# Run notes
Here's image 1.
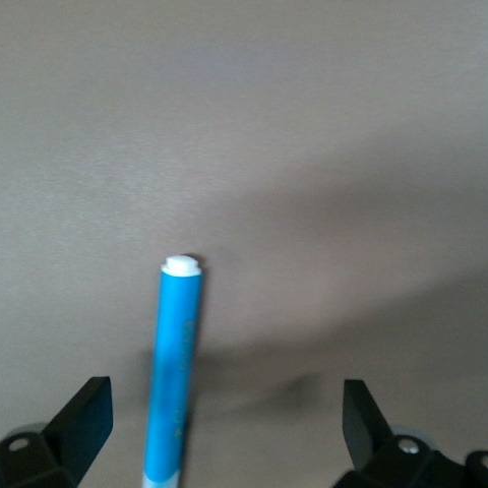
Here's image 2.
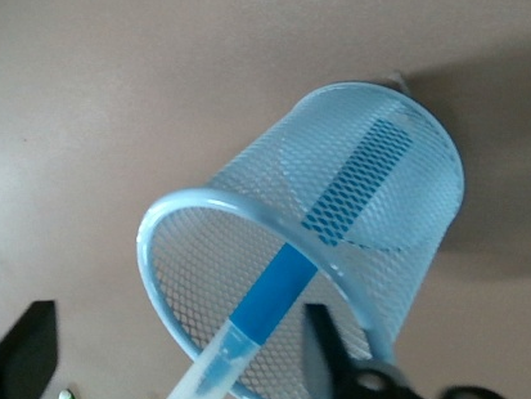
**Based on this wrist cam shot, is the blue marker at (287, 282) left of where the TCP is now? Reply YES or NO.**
NO

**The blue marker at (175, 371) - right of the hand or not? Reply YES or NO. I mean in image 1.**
NO

